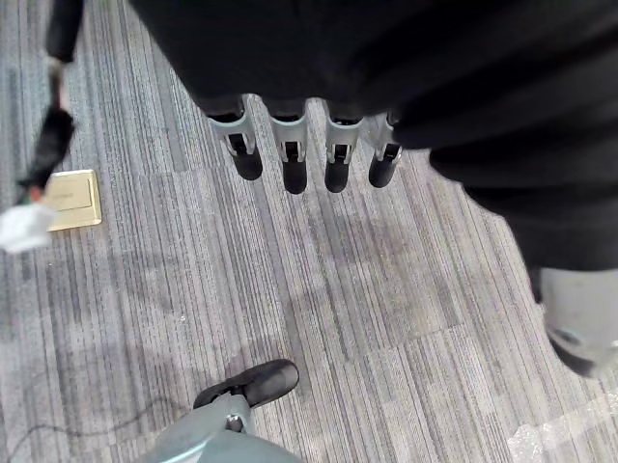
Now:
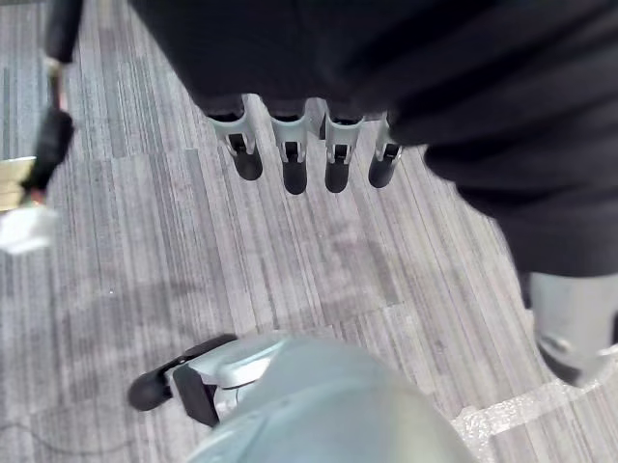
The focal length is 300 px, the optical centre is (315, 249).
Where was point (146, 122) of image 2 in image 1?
[206, 135]
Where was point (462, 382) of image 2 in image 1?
[518, 401]
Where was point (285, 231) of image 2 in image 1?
[347, 250]
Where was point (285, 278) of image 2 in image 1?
[349, 299]
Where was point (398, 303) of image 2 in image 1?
[458, 324]
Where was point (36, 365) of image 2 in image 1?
[110, 393]
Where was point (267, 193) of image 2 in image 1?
[329, 211]
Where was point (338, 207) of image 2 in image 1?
[398, 225]
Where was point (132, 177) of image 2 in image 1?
[196, 194]
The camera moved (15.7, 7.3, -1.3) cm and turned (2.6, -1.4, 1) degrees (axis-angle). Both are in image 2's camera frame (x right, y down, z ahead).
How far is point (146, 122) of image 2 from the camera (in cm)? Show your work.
In image 1: (206, 135)
Lens distortion: small
With the camera's turn undone = (206, 135) rotated by (-2.6, 1.4, -1) degrees = (214, 153)
Disparity in x = 214 - 146 = 68 px
Pixels from centre = 214 - 315 = -101 px
Depth = (focal length * move right - pixels from centre * move ahead) / disparity = (300 * 15.7 - (-101) * (-1.3)) / 68 = (4710 - 131.3) / 68 = 4578.7 / 68 = 67.3 cm
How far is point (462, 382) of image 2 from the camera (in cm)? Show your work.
In image 1: (518, 401)
Lens distortion: small
With the camera's turn undone = (518, 401) rotated by (-2.6, 1.4, -1) degrees = (537, 418)
Disparity in x = 537 - 462 = 75 px
Pixels from centre = 537 - 315 = 222 px
Depth = (focal length * move right - pixels from centre * move ahead) / disparity = (300 * 15.7 - 222 * (-1.3)) / 75 = (4710 - (-288.6)) / 75 = 4998.6 / 75 = 66.6 cm
